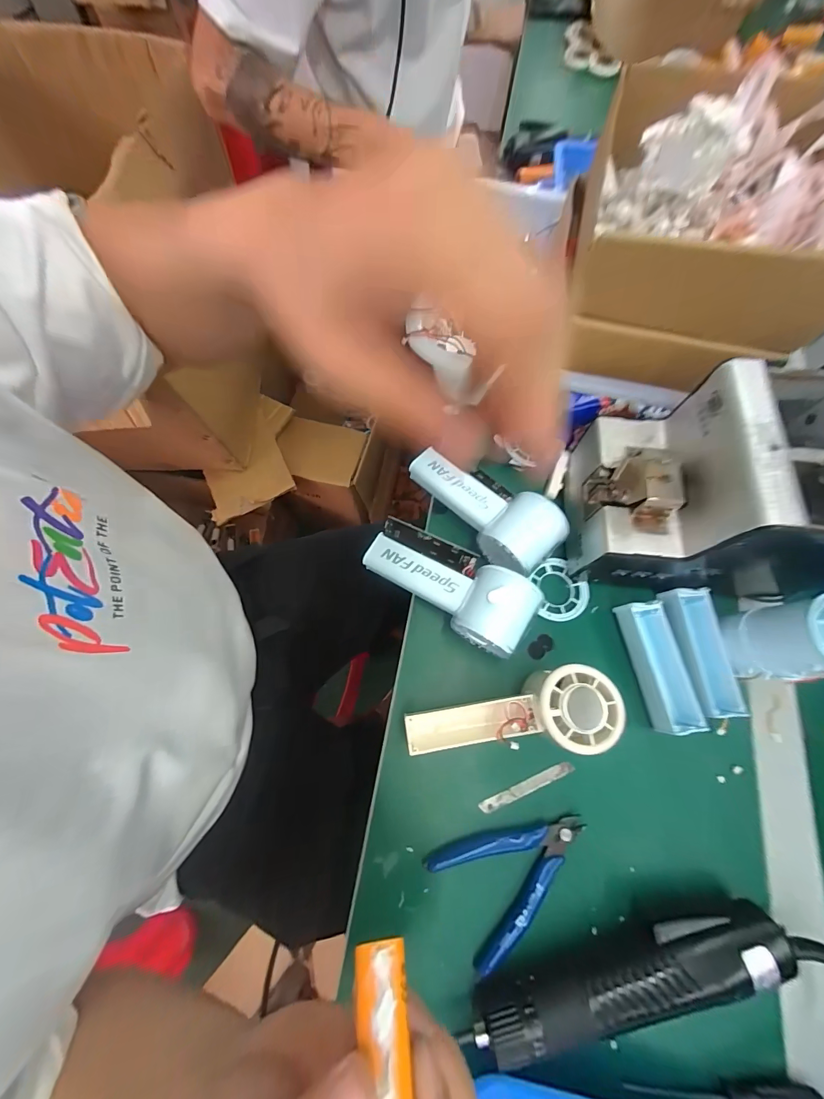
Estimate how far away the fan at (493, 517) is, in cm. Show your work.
Edge pixels: (408, 470), (567, 536)
Actual span parallel to the image plane ≈ 15.8 cm
Span in the image = √((567 − 408)² + (536 − 470)²) = 172 px
Focal length ≈ 370 px
Distance from the camera = focal length × actual span / span in the image = 370 × 15.8 / 172 = 34.0 cm
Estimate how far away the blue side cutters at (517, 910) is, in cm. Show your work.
Edge pixels: (577, 817), (477, 980)
Actual span parallel to the image plane ≈ 14.1 cm
Span in the image = √((577 − 477)² + (980 − 817)²) = 191 px
Distance from the camera = focal length × actual span / span in the image = 370 × 14.1 / 191 = 27.3 cm
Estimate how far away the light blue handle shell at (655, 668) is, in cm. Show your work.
Edge pixels: (632, 603), (684, 736)
Actual span parallel to the image plane ≈ 11.9 cm
Span in the image = √((684 − 632)² + (736 − 603)²) = 143 px
Distance from the camera = focal length × actual span / span in the image = 370 × 11.9 / 143 = 30.8 cm
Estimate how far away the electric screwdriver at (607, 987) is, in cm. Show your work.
Edge pixels: (457, 1037), (785, 934)
Actual span parallel to the image plane ≈ 22.2 cm
Span in the image = √((785 − 457)² + (1037 − 934)²) = 344 px
Distance from the camera = focal length × actual span / span in the image = 370 × 22.2 / 344 = 23.9 cm
